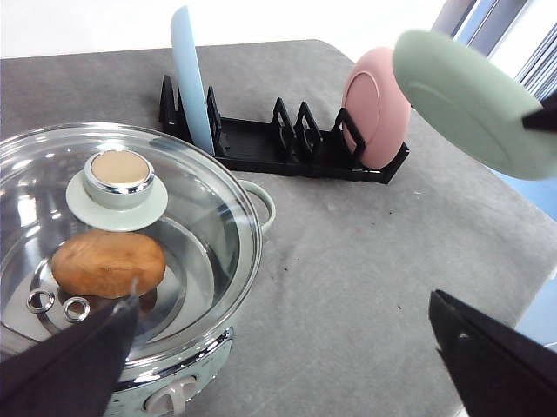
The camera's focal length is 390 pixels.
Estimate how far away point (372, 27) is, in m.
1.282
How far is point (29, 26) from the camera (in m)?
0.624
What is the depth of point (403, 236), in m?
0.651
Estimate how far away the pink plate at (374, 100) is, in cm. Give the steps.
Actual size ≈ 17.7 cm
Edges: (361, 58), (393, 158)
Apparent size = sqrt((393 - 361)^2 + (158 - 58)^2) = 105 px
Distance = focal length * actual size / apparent size = 390 * 17.7 / 105 = 65.7 cm
